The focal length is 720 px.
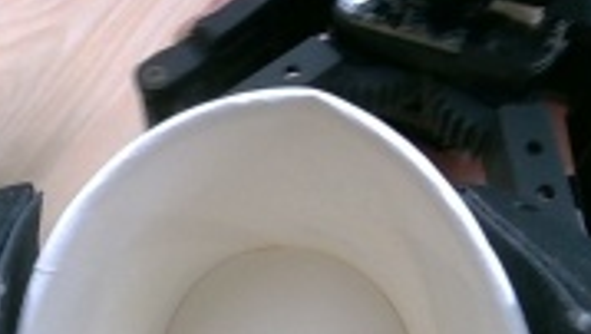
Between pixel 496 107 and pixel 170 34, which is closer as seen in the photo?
pixel 496 107

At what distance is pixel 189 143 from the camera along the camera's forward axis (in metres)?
0.087

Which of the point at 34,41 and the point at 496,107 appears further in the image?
the point at 34,41

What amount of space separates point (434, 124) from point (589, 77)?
1.29 inches

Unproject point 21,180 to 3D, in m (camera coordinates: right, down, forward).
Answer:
(-0.106, 0.005, 0.264)

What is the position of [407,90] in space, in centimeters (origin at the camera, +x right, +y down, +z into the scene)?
(2.5, -1.7, 17.0)

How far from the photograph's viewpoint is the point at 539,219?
91mm

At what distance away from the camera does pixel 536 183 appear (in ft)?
0.456

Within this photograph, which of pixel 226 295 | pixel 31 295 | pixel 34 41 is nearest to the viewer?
pixel 31 295

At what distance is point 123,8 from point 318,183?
13.53 inches

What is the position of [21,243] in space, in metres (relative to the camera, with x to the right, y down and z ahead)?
(-0.034, 0.009, 0.084)

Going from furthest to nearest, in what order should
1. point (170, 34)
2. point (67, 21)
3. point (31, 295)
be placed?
point (170, 34) → point (67, 21) → point (31, 295)

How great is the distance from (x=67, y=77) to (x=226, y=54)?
7.42 inches

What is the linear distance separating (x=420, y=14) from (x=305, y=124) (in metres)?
0.091

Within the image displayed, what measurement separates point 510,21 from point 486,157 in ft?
0.104

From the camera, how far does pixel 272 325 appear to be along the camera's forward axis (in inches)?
4.74

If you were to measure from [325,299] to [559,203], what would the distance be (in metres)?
0.048

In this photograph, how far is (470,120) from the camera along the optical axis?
0.536 ft

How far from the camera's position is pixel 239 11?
17.0 centimetres

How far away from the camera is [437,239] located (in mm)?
89

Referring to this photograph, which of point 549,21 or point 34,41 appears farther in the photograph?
point 34,41

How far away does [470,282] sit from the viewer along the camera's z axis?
0.279 feet

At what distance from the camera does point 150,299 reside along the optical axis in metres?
0.109
